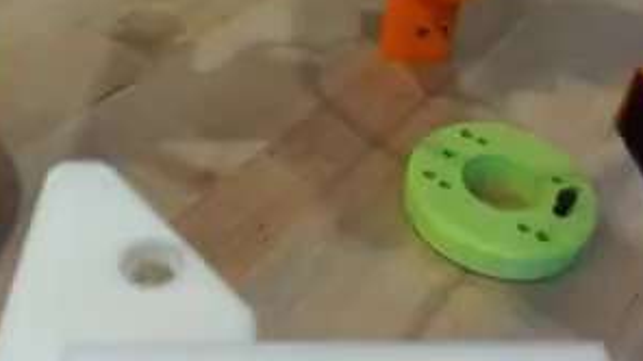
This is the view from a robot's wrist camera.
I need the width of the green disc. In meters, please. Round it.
~0.09 meters.
